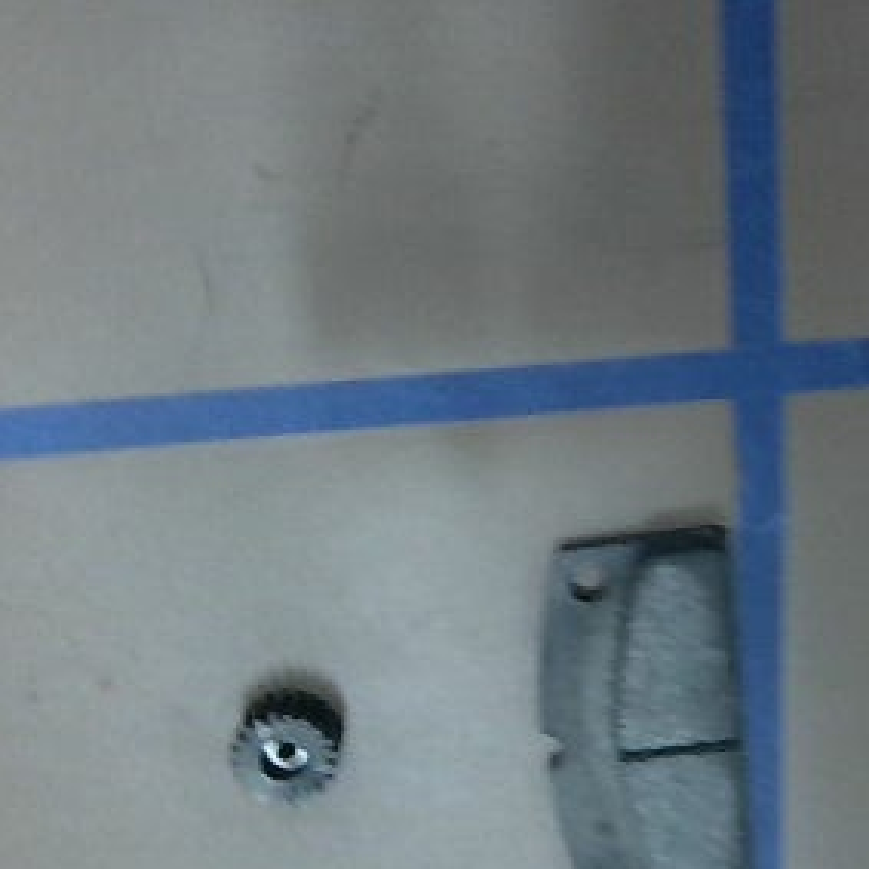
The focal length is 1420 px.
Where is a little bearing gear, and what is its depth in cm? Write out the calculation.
Location: (287, 735)
Edges: (236, 731), (334, 756)
Apparent span = sqrt((334 - 236)**2 + (756 - 731)**2) = 101 px
True span ~ 2.2 cm
Distance from the camera = focal length * true span / apparent span = 1420 * 2.2 / 101 = 30.9 cm
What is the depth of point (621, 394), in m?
0.287
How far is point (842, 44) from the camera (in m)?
0.267
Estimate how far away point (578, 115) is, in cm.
27.0
